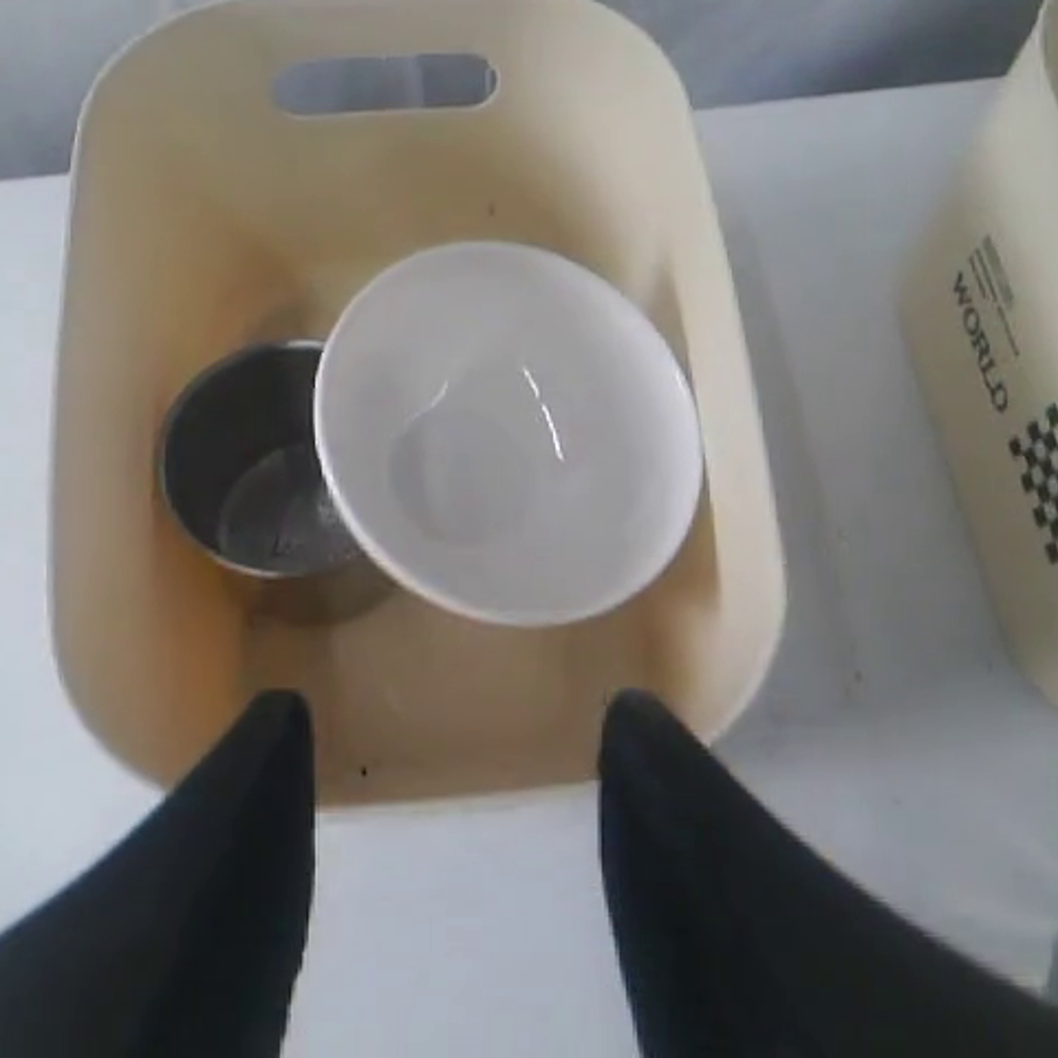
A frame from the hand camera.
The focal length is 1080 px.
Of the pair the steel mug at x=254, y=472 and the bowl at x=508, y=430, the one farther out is the steel mug.
